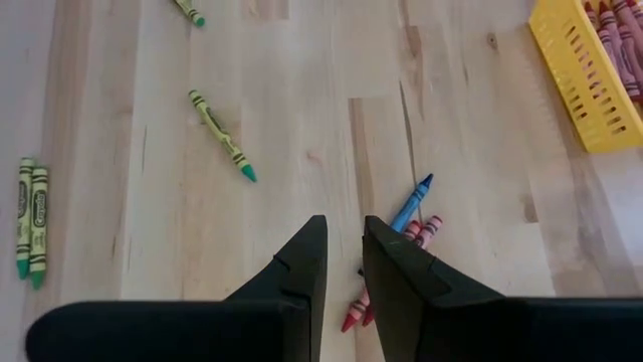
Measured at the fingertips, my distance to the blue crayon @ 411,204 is 141 mm.
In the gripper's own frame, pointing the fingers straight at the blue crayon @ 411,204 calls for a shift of 56 mm to the right and 46 mm down.
